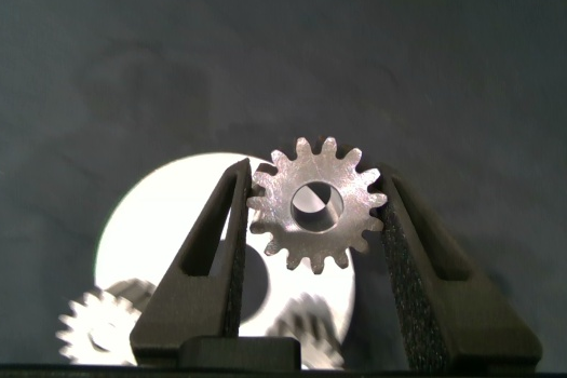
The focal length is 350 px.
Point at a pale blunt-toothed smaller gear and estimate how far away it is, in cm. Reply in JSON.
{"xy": [316, 233], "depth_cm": 10.6}
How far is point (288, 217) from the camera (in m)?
0.106
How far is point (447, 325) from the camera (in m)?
0.068
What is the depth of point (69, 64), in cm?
19.9
